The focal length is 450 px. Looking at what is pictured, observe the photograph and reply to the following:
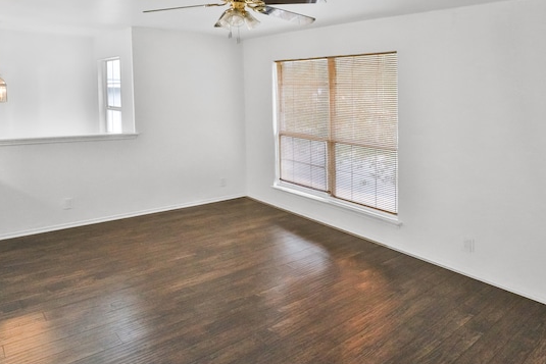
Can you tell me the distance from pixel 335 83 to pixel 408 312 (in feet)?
8.78

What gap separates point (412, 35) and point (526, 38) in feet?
3.26

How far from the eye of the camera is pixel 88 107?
670 centimetres

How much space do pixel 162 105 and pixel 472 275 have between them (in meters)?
3.97

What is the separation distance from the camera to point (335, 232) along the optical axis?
16.5 ft

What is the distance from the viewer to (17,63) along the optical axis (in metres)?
5.99

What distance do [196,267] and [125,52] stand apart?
3.02 meters

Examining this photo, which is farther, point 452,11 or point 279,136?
point 279,136

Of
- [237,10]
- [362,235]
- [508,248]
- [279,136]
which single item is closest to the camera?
[237,10]

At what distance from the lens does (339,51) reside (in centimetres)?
480

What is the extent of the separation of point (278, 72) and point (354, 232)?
2.28 metres

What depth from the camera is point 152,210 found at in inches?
229

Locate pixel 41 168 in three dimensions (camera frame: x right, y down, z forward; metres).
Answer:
(-2.60, -0.15, 4.96)

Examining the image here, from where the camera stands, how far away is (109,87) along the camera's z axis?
6.49 m

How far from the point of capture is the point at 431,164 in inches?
162

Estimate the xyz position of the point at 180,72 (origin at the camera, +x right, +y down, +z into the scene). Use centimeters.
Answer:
(-119, -140, 575)

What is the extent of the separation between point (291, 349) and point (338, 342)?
31 centimetres

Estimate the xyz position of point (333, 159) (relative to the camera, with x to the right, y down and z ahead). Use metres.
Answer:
(0.68, -0.25, 5.17)

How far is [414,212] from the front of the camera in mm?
4312

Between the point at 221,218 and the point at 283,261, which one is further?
the point at 221,218

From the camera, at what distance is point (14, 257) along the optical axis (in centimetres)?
424

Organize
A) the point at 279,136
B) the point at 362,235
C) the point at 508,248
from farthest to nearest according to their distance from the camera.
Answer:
the point at 279,136, the point at 362,235, the point at 508,248
